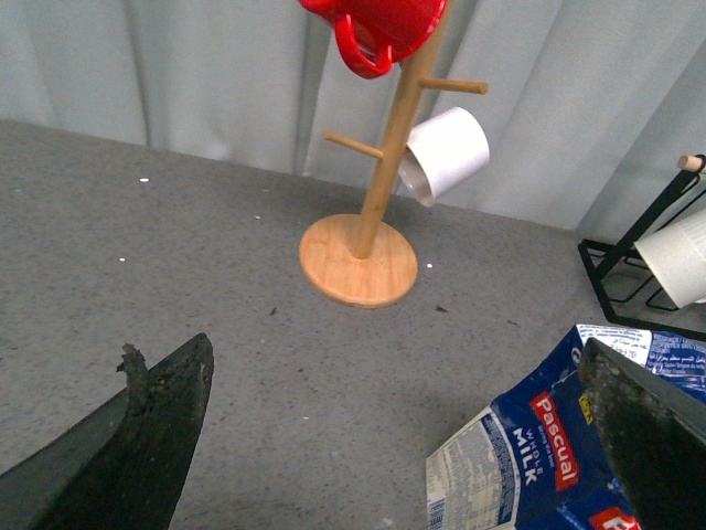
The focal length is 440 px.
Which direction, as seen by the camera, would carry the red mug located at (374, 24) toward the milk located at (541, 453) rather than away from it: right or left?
right
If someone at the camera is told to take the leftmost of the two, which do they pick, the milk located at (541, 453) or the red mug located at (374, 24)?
the red mug
